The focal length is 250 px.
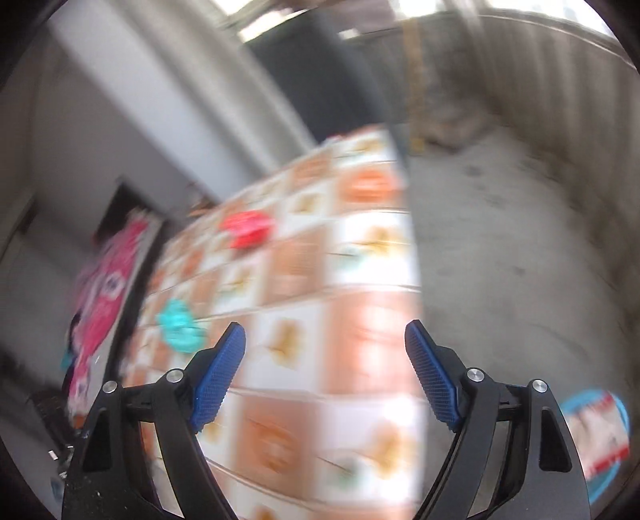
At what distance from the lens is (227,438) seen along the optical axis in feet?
0.651

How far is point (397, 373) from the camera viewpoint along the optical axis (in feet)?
0.603

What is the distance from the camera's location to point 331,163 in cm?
38.2

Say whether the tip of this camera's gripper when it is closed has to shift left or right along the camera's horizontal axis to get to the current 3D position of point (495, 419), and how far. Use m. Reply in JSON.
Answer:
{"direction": "right", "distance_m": 0.048}

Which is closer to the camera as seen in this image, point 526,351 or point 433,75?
point 526,351

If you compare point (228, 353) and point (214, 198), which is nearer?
point (228, 353)

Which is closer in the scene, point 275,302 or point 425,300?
point 275,302

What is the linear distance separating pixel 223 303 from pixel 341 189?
23.4cm

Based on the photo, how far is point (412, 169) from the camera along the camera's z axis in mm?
985

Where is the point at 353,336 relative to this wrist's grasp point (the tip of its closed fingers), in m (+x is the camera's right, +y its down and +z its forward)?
(0.023, 0.029, 0.077)

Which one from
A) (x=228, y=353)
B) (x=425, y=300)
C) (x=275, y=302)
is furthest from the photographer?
(x=425, y=300)

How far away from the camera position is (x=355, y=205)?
0.297 metres

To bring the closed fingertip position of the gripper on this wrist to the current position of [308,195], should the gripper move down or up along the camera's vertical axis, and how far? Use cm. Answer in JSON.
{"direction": "up", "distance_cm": 13.5}

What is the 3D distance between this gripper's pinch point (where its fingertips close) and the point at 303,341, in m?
0.107

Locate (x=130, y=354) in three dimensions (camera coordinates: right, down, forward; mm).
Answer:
(-499, 239, 447)

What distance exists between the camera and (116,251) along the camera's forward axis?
1.686 meters

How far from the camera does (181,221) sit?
7.137 ft

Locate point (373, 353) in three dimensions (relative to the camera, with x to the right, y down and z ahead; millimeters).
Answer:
(40, 77, 193)

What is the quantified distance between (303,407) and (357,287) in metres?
0.123

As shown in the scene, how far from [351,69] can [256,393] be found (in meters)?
0.921

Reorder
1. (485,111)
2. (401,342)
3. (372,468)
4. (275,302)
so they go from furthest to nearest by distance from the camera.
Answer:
(485,111)
(275,302)
(401,342)
(372,468)

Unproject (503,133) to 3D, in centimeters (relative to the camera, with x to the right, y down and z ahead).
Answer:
(84.0, -60.4, 82.0)

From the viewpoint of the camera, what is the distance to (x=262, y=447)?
0.177m

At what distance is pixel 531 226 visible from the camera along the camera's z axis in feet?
1.889

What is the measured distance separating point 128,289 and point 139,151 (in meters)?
1.170

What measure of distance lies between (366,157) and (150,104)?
0.972m

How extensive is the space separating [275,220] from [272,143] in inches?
24.11
